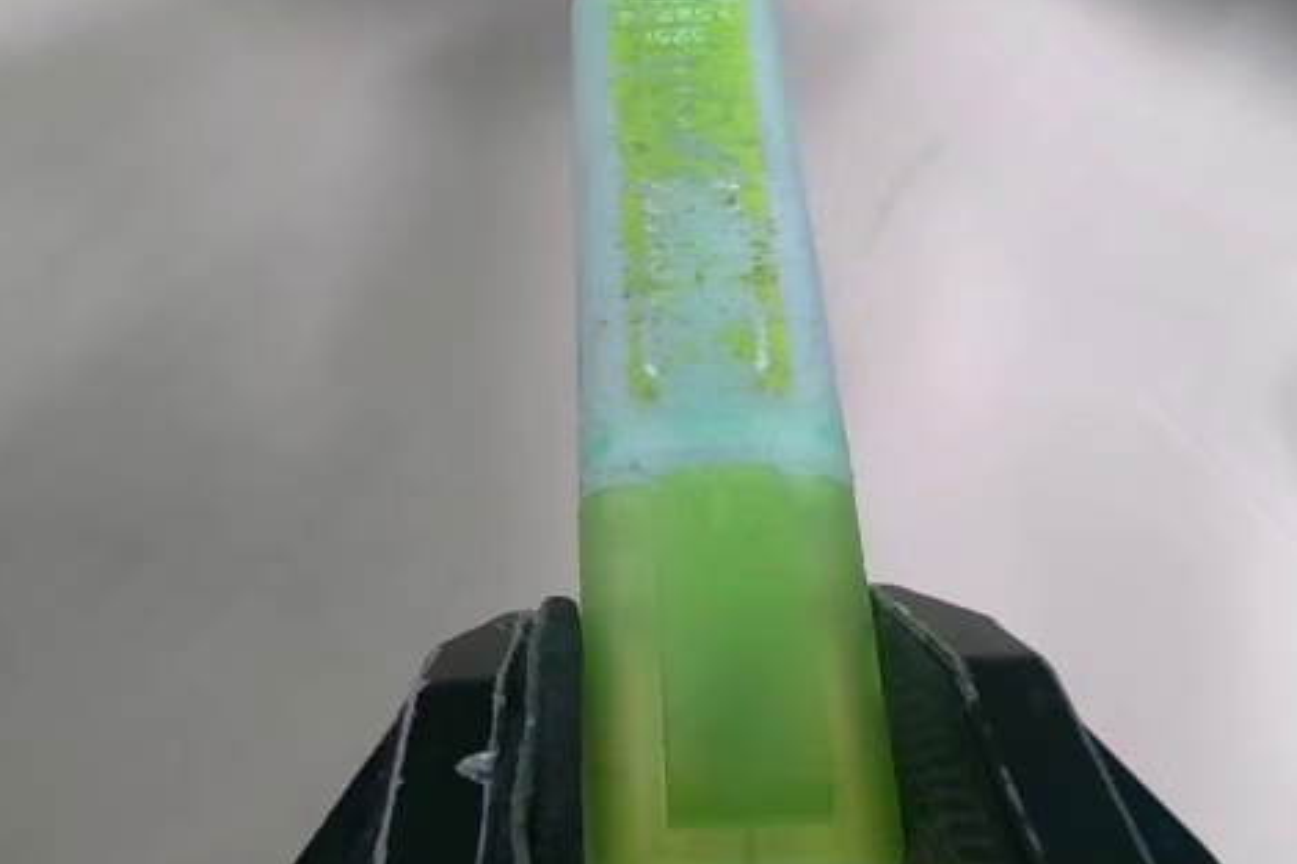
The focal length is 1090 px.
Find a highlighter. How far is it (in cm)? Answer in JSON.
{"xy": [713, 440], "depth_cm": 9.4}
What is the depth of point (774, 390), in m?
0.097
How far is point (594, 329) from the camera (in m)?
0.103
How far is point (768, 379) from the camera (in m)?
0.098
